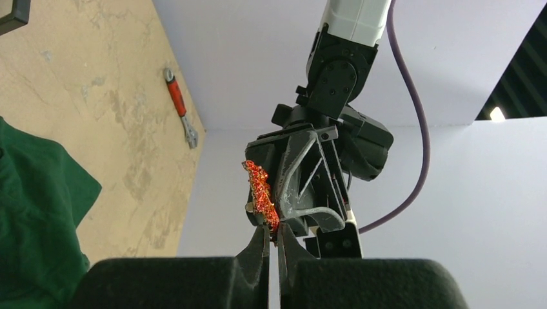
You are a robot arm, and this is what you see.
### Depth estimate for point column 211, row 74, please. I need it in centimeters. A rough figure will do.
Approx. 82 cm

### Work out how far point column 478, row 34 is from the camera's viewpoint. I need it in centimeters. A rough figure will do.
Approx. 69 cm

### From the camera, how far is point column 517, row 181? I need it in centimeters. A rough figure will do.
Approx. 79 cm

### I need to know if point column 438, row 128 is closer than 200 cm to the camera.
Yes

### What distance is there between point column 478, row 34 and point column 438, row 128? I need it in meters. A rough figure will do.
Approx. 0.31 m

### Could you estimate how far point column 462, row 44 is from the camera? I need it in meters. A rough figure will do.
Approx. 0.71 m

